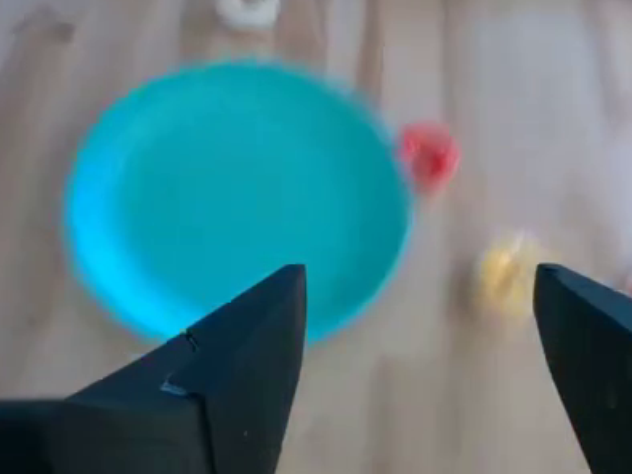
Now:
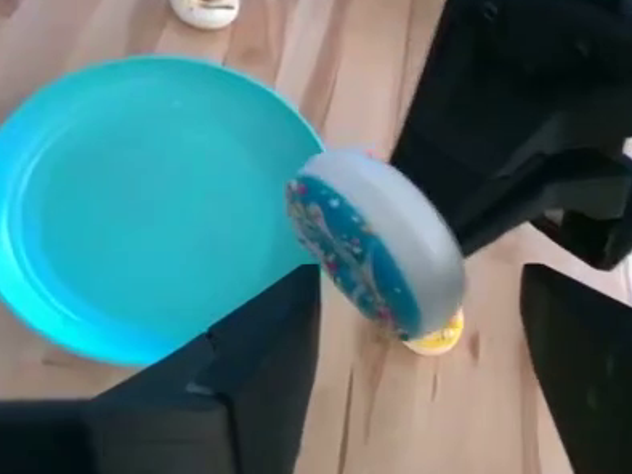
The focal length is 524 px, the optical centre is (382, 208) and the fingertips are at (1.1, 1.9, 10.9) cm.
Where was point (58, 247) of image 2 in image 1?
[147, 240]
